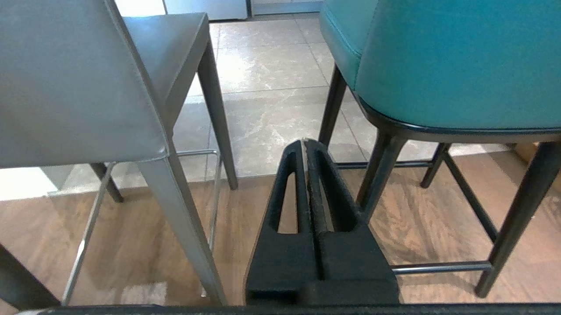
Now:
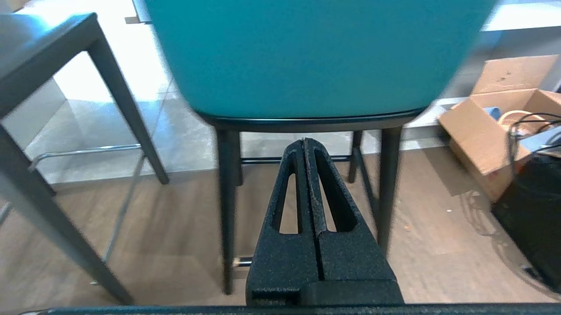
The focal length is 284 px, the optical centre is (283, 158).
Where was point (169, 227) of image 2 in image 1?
[249, 235]
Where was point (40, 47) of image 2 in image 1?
[184, 51]
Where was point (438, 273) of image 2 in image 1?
[538, 283]
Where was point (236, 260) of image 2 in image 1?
hidden
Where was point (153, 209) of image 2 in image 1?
[227, 216]
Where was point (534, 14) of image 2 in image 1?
out of view
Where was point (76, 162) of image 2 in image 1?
[137, 167]
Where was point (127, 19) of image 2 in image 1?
hidden
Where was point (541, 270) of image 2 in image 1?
out of view
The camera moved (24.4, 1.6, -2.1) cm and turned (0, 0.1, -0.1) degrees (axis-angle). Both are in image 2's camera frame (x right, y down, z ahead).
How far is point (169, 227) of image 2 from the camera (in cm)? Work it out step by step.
Same point in image 1: (249, 235)
Lens distortion: small
Without the rotation = (249, 235) rotated by (0, -0.1, 0.1) degrees = (248, 235)
Parallax in x = 248 - 169 = 79 px
Pixels from centre = 248 - 283 = -35 px
Depth = (focal length × move right - pixels from centre × move ahead) / parallax = (284 × 24.4 - (-35) × (-2.1)) / 79 = (6929.6 - 73.5) / 79 = 6856.1 / 79 = 86.8 cm
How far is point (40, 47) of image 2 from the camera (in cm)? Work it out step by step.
Same point in image 1: (184, 51)
Lens distortion: small
Without the rotation = (184, 51) rotated by (0, -0.1, 0.1) degrees = (184, 51)
Parallax in x = 184 - 40 = 144 px
Pixels from centre = 184 - 283 = -99 px
Depth = (focal length × move right - pixels from centre × move ahead) / parallax = (284 × 24.4 - (-99) × (-2.1)) / 144 = (6929.6 - 207.9) / 144 = 6721.7 / 144 = 46.7 cm
